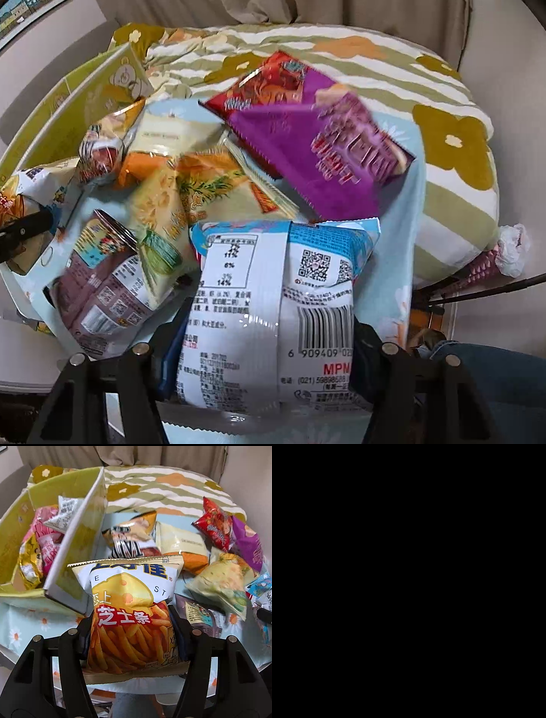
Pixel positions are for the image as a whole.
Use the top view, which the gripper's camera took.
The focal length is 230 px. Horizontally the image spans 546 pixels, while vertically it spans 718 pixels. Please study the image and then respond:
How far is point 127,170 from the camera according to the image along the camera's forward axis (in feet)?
0.650

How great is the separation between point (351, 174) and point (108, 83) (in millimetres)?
366

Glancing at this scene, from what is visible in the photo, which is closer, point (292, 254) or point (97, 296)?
point (292, 254)

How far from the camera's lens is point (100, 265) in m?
0.138

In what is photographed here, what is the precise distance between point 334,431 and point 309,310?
0.101 metres

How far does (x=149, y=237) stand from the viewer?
5.38 inches

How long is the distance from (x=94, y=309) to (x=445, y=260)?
59.8 cm

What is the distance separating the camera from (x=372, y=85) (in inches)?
22.16

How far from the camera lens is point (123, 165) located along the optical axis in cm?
20.4

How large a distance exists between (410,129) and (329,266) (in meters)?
0.241

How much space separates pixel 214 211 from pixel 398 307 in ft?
0.414

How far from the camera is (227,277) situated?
0.086 meters

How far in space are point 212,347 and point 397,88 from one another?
2.515 ft

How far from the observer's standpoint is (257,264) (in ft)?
0.287

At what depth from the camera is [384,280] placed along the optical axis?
0.435 ft

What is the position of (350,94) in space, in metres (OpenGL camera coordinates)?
(0.054, 0.089, -0.140)

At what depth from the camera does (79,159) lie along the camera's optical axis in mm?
200

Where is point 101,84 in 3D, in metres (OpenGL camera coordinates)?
(-0.249, 0.213, -0.232)

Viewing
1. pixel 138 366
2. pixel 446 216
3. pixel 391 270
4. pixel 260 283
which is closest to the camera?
pixel 138 366

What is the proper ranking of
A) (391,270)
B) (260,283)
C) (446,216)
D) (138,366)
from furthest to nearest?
1. (446,216)
2. (391,270)
3. (260,283)
4. (138,366)

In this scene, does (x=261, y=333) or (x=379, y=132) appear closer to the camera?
(x=261, y=333)

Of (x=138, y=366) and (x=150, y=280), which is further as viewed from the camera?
(x=150, y=280)

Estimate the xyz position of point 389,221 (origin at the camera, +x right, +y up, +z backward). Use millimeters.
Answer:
(95, 2, -175)
